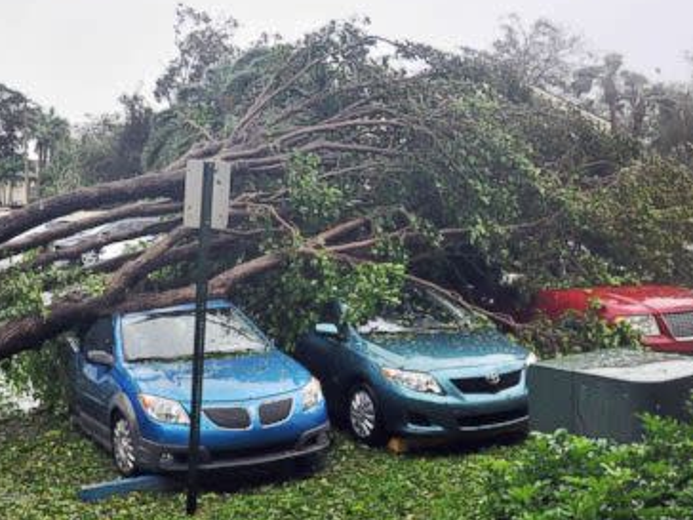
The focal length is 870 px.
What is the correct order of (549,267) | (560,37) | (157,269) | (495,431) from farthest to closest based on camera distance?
(560,37)
(549,267)
(157,269)
(495,431)

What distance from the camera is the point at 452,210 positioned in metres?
9.54

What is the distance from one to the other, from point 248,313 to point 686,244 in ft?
17.4

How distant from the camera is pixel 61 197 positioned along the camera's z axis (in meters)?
8.19

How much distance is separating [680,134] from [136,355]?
11.5 m

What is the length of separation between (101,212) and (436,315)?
3.58 meters

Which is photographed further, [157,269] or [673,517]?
[157,269]

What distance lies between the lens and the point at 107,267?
353 inches

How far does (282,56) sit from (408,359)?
4.59 metres

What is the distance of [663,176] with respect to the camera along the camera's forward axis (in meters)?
10.6

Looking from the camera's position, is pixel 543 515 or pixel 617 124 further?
pixel 617 124

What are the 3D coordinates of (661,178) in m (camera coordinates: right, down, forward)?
(3.76, -0.98, 10.64)

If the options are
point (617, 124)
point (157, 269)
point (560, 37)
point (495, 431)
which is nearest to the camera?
point (495, 431)

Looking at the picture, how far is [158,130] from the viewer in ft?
38.7

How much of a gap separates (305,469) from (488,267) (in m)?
4.18

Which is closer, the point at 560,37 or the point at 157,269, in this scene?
the point at 157,269

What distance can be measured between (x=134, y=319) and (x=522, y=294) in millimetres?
4635

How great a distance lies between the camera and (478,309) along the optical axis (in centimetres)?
900

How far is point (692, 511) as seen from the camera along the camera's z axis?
3.06 meters

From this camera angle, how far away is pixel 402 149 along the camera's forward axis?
9613 mm

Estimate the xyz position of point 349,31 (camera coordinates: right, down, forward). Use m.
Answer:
(0.03, -2.63, 10.05)

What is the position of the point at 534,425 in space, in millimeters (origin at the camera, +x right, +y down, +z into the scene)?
(978, 867, 4597)

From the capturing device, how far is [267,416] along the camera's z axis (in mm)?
6391
